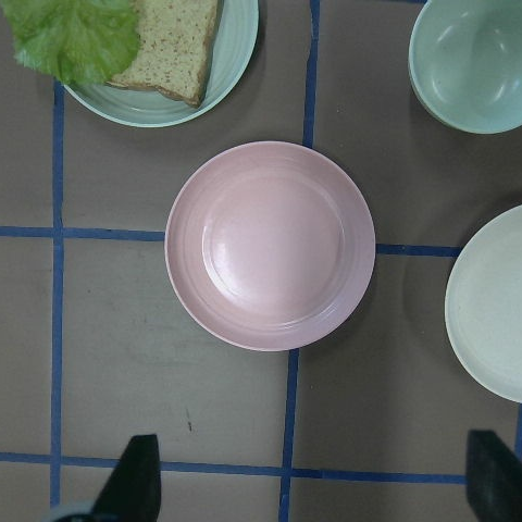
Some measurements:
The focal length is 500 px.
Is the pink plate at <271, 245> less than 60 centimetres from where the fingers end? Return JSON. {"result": true}
